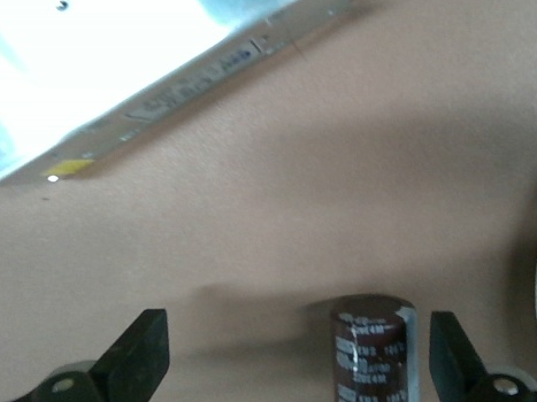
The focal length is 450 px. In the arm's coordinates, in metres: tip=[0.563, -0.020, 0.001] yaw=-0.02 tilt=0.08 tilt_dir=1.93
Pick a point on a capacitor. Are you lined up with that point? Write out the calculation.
Capacitor: at (370, 364)
Going straight down, the gripper lands at: (300, 327)
Error right in the picture ≈ 0.025 m
Error up in the picture ≈ -0.001 m
Picture right, in the arm's axes = (cos(yaw), sin(yaw)) = (cos(-0.02), sin(-0.02)) = (1.000, -0.020)
Picture up, in the arm's axes = (-sin(yaw), cos(yaw)) = (0.020, 1.000)
Move = error right · picture right + error up · picture up = 0.025 · (1.000, -0.020) + (-0.001) · (0.020, 1.000) = (0.025, -0.002) m
Goal = tip + move = (0.563, -0.020) + (0.025, -0.002) = (0.588, -0.022) m
Distance to move = √(0.025² + (-0.002)²) = 0.025 m
Lined up (within 0.02 m)? 0.025 ≥ 0.02, so no
